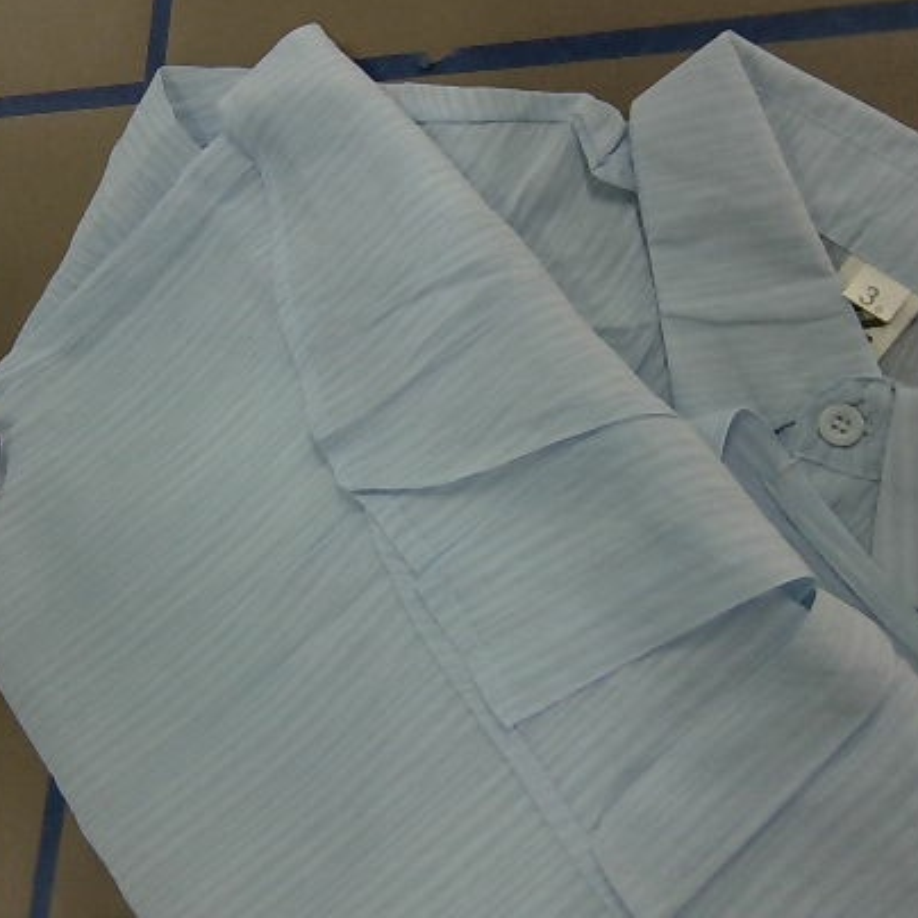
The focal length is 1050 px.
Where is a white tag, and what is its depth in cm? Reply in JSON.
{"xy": [885, 303], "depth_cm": 31.2}
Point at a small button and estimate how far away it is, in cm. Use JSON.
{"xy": [839, 423], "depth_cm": 31.2}
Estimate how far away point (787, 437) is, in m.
0.319
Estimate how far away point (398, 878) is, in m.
0.340
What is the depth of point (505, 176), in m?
0.367
